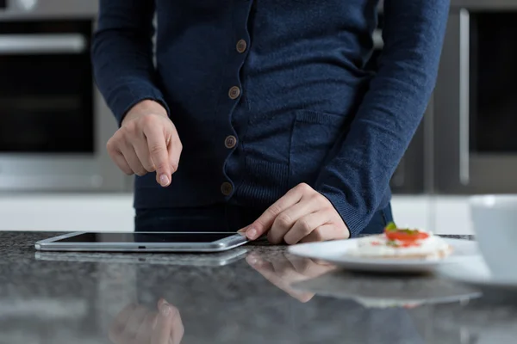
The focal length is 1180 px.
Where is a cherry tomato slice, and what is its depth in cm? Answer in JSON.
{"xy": [406, 236], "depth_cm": 116.3}
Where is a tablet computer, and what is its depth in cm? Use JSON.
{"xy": [145, 242], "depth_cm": 132.5}
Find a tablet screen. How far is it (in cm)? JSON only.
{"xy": [146, 237], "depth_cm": 139.2}
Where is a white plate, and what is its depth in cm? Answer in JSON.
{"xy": [380, 264], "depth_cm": 110.6}
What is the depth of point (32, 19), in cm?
307.0
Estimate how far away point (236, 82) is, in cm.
173.1
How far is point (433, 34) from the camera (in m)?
1.741
